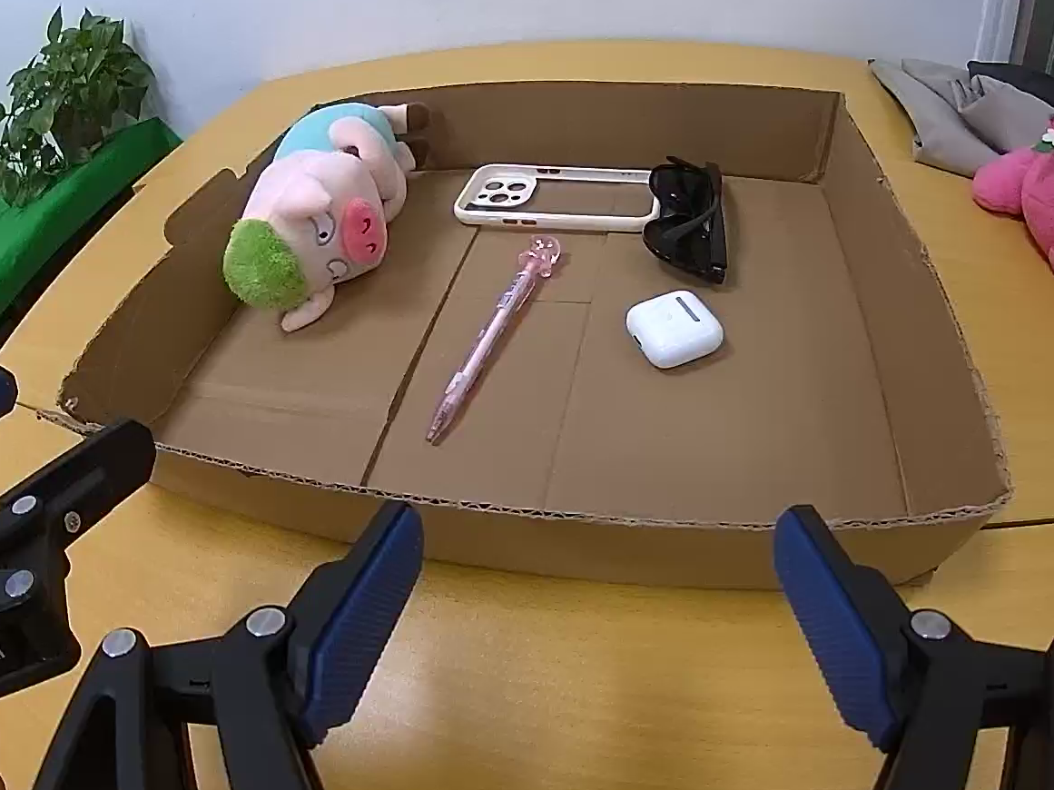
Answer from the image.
**Guess how far the shallow cardboard box @ [913, 291] is from the lens. Tell me briefly.**
Its depth is about 0.24m.

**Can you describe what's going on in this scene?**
A shallow cardboard box sits on a wooden table, holding a pig plush, a phone case, a pen, sunglasses and a small earbud case. Black gripper parts with blue pads reach in from the bottom of the view. A leafy plant stands at the left, and some grey fabric and a pink plush item lie at the right.

**How much jaw opening does the white earbud case @ [674, 327] require? Tell me briefly.**
Around 0.04m across.

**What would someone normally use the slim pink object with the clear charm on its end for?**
It looks like a pen, which is normally used for writing.

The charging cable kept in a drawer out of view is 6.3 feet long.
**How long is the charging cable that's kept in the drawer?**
The charging cable is 6.3 feet long.

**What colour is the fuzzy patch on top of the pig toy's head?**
Bright green.

